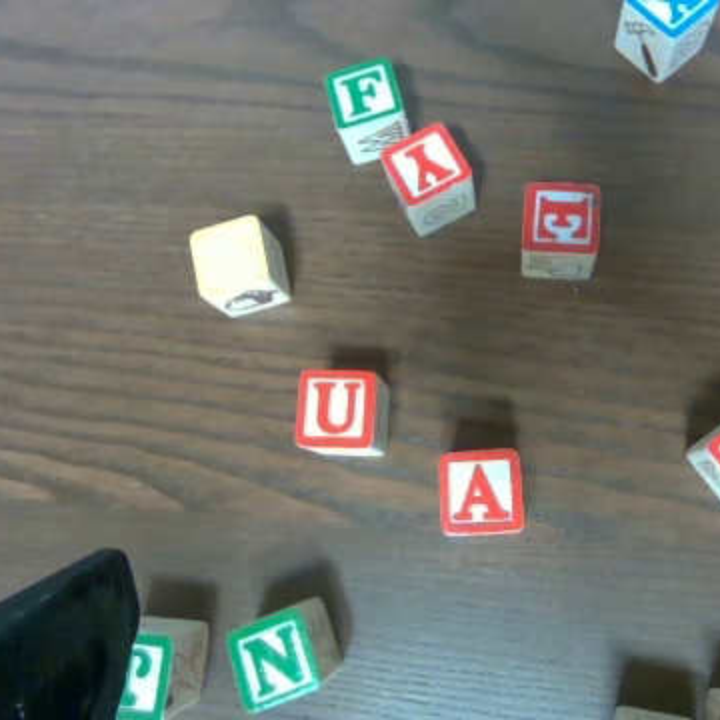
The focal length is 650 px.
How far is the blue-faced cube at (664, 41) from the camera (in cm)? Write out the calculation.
Actual size ≈ 3.9 cm
Opposite edges: (617, 41), (705, 41)
Apparent size = 705 - 617 = 88 px
Depth = focal length × actual size / apparent size = 650 × 3.9 / 88 = 28.8 cm
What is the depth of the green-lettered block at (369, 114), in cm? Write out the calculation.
Actual size ≈ 3.8 cm
Opposite edges: (355, 66), (380, 152)
Apparent size = √((380 - 355)² + (152 - 66)²) = 90 px
Depth = focal length × actual size / apparent size = 650 × 3.8 / 90 = 27.4 cm
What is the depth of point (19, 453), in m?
0.292
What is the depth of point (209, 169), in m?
0.317
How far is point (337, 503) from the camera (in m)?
0.273
